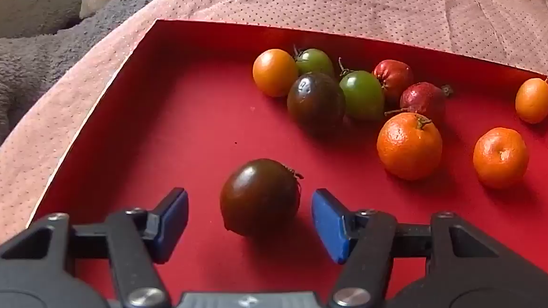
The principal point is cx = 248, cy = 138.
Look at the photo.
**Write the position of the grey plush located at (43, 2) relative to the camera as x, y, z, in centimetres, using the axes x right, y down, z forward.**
(-53.9, -28.4, 77.3)

